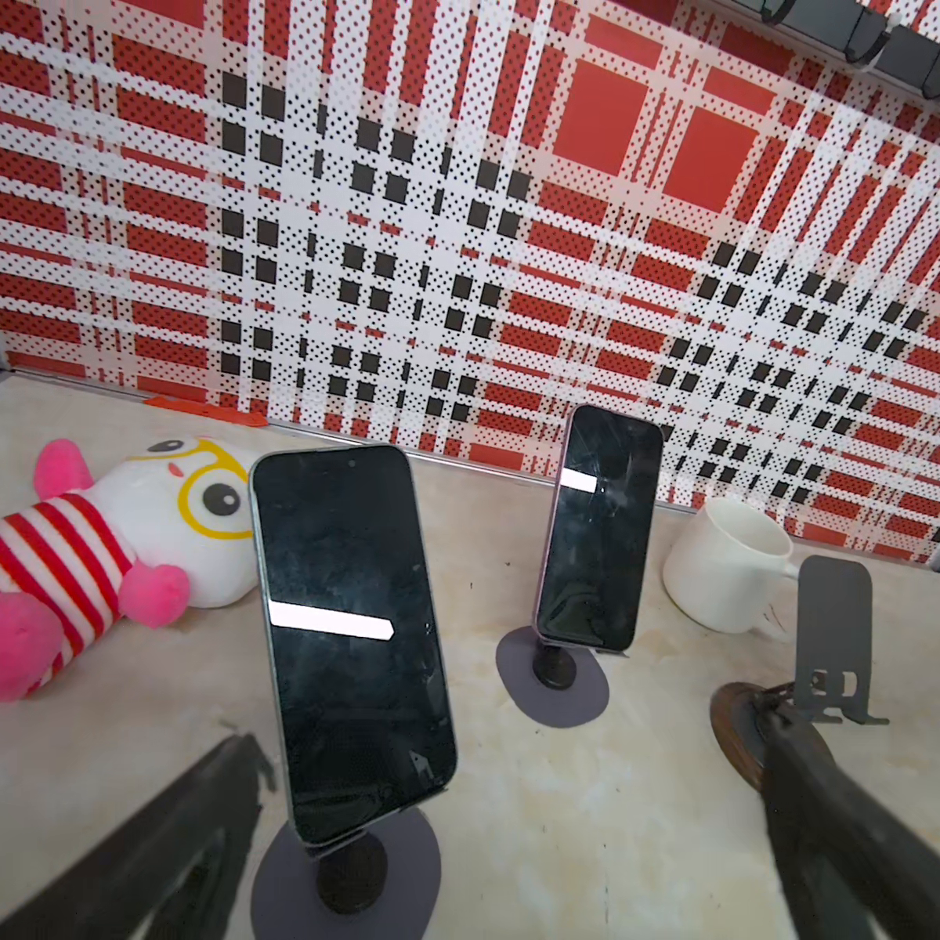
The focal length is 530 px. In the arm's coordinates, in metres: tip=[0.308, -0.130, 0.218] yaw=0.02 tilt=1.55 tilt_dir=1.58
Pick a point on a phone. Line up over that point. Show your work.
Phone: pixel (351, 621)
Where the gripper would land: below the image
Error right in the image: about -0.042 m
Error up in the image: about 0.113 m
Image right, in the arm's axes = (cos(yaw), sin(yaw)) = (cos(0.02), sin(0.02)) = (1.000, 0.020)
Image up, in the arm's axes = (-sin(yaw), cos(yaw)) = (-0.020, 1.000)
Move = error right * image right + error up * image up = -0.042 * (1.000, 0.020) + 0.113 * (-0.020, 1.000) = (-0.044, 0.112) m
New position = tip + move = (0.308, -0.130) + (-0.044, 0.112) = (0.264, -0.018) m
Distance to move = sqrt((-0.044)^2 + 0.112^2) = 0.120 m
Lined up already (within 0.02 m)? 0.120 >= 0.02, so no
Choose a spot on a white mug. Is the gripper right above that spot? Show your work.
White mug: pixel (732, 553)
Where the gripper would land: below the image
Error right in the image: about 0.237 m
Error up in the image: about 0.300 m
Image right, in the arm's axes = (cos(yaw), sin(yaw)) = (cos(0.02), sin(0.02)) = (1.000, 0.020)
Image up, in the arm's axes = (-sin(yaw), cos(yaw)) = (-0.020, 1.000)
Move = error right * image right + error up * image up = 0.237 * (1.000, 0.020) + 0.300 * (-0.020, 1.000) = (0.231, 0.305) m
New position = tip + move = (0.308, -0.130) + (0.231, 0.305) = (0.539, 0.175) m
Distance to move = sqrt(0.231^2 + 0.305^2) = 0.383 m
Lined up (within 0.02 m)? 0.383 >= 0.02, so no
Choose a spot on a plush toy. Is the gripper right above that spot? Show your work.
Plush toy: pixel (6, 595)
Where the gripper would land: below the image
Error right in the image: about -0.198 m
Error up in the image: about 0.133 m
Image right, in the arm's axes = (cos(yaw), sin(yaw)) = (cos(0.02), sin(0.02)) = (1.000, 0.020)
Image up, in the arm's axes = (-sin(yaw), cos(yaw)) = (-0.020, 1.000)
Move = error right * image right + error up * image up = -0.198 * (1.000, 0.020) + 0.133 * (-0.020, 1.000) = (-0.201, 0.129) m
New position = tip + move = (0.308, -0.130) + (-0.201, 0.129) = (0.107, -0.001) m
Distance to move = sqrt((-0.201)^2 + 0.129^2) = 0.239 m
Lined up (within 0.02 m)? 0.239 >= 0.02, so no
